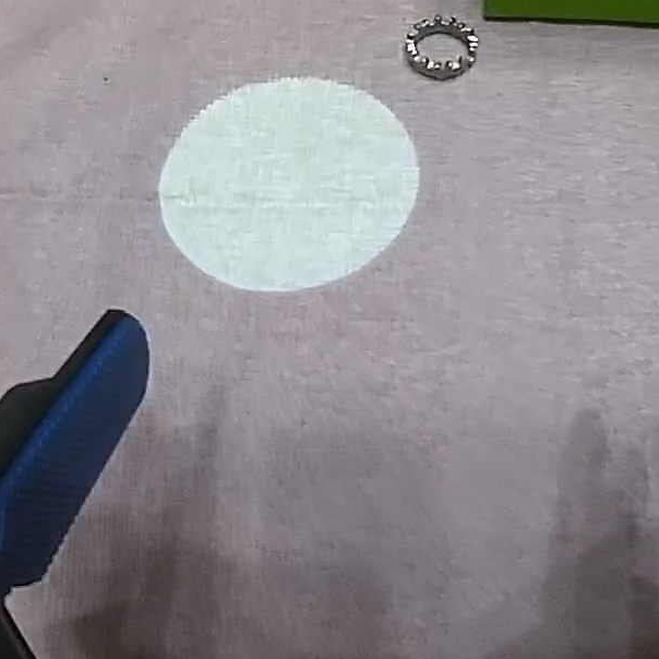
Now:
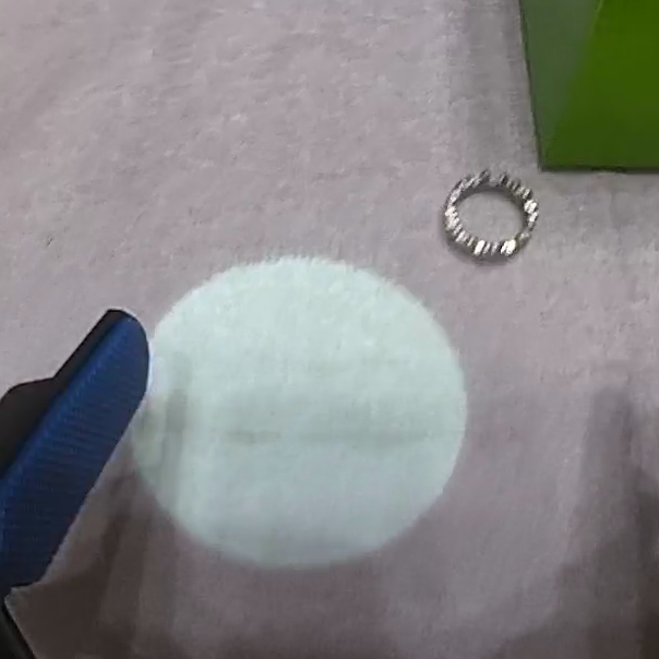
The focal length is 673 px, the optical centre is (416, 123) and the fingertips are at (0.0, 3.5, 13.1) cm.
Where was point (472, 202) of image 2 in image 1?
[428, 40]
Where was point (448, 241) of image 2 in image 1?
[409, 65]
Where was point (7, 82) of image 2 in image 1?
out of view
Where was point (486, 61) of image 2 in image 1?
out of view
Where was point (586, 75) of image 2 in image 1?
out of view
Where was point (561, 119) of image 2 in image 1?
out of view
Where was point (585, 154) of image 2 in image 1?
[519, 8]
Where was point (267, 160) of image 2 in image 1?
[273, 17]
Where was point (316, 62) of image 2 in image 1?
out of view
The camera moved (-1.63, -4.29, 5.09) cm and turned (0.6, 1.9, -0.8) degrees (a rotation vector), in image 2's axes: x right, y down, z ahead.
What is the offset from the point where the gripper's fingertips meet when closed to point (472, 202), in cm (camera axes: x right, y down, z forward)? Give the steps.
Match in image 1: (428, 40)
Lens distortion: small
Without the rotation = (428, 40) rotated by (-0.6, -1.9, 0.8) degrees = (407, 47)
Disparity in y = 47 - 202 = -155 px
Pixels from centre = 47 - 123 = -76 px
Depth = (focal length * move down - pixels from centre * move ahead) / disparity = (673 * (-4.29) - (-76) * 5.09) / (-155) = (-2887.17 - (-386.84)) / (-155) = -2500.33 / (-155) = 16.1 cm
Right of the camera = (x - centre x) * depth / focal length = (472 - 416) * 16.1 / 673 = 1.3 cm
Down from the camera = (y - centre y) * depth / focal length = (202 - 123) * 16.1 / 673 = 1.9 cm
Offset = (right, down, depth) - fingertips = (1.3, 1.9, 16.1) - (0.0, 3.5, 13.1) = (1.3, -1.6, 3.0) cm
Between the fingers? no
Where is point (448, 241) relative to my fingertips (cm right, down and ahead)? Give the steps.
Match in image 1: (409, 65)
Lens distortion: small
Without the rotation = (409, 65) rotated by (-0.6, -1.9, 0.8) degrees = (387, 72)
Disparity in y = 72 - 241 = -169 px
Pixels from centre = 72 - 123 = -51 px
Depth = (focal length * move down - pixels from centre * move ahead) / disparity = (673 * (-4.29) - (-51) * 5.09) / (-169) = (-2887.17 - (-259.59)) / (-169) = -2627.58 / (-169) = 15.5 cm
Right of the camera = (x - centre x) * depth / focal length = (448 - 416) * 15.5 / 673 = 0.7 cm
Down from the camera = (y - centre y) * depth / focal length = (241 - 123) * 15.5 / 673 = 2.7 cm
Offset = (right, down, depth) - fingertips = (0.7, 2.7, 15.5) - (0.0, 3.5, 13.1) = (0.7, -0.8, 2.4) cm
Between the fingers? no
